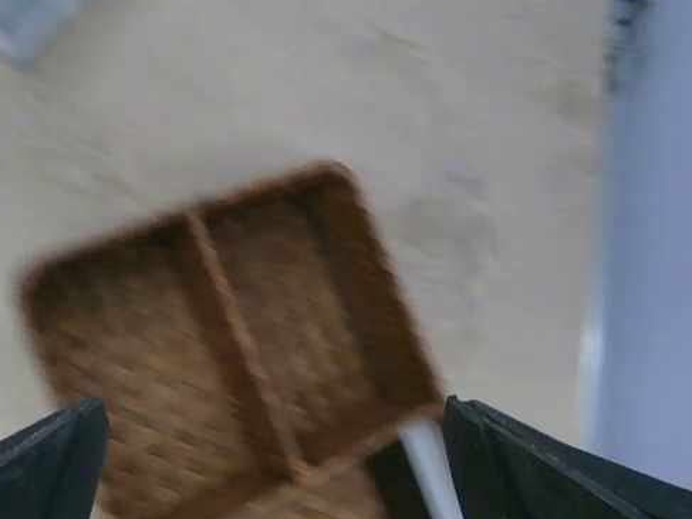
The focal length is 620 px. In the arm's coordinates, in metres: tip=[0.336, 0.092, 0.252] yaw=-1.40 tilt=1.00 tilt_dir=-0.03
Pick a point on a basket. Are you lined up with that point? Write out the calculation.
Basket: pixel (239, 349)
Going straight down, the gripper lands at: (157, 421)
Error right in the image ≈ 0.036 m
Error up in the image ≈ 0.037 m
Image right, in the arm's axes = (cos(yaw), sin(yaw)) = (cos(-1.40), sin(-1.40)) = (0.170, -0.985)
Image up, in the arm's axes = (-sin(yaw), cos(yaw)) = (0.985, 0.170)
Move = error right × image right + error up × image up = 0.036 × (0.170, -0.985) + 0.037 × (0.985, 0.170) = (0.043, -0.029) m
New position = tip + move = (0.336, 0.092) + (0.043, -0.029) = (0.379, 0.063) m
Distance to move = √(0.043² + (-0.029)²) = 0.052 m
Lined up (within 0.02 m)? 0.052 ≥ 0.02, so no
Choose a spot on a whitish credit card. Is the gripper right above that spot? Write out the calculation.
Whitish credit card: pixel (432, 484)
Going straight down, the gripper lands at: (157, 421)
Error right in the image ≈ 0.154 m
Error up in the image ≈ -0.037 m
Image right, in the arm's axes = (cos(yaw), sin(yaw)) = (cos(-1.40), sin(-1.40)) = (0.170, -0.985)
Image up, in the arm's axes = (-sin(yaw), cos(yaw)) = (0.985, 0.170)
Move = error right × image right + error up × image up = 0.154 × (0.170, -0.985) + (-0.037) × (0.985, 0.170) = (-0.010, -0.158) m
New position = tip + move = (0.336, 0.092) + (-0.010, -0.158) = (0.326, -0.066) m
Distance to move = √((-0.010)² + (-0.158)²) = 0.158 m
Lined up (within 0.02 m)? 0.158 ≥ 0.02, so no
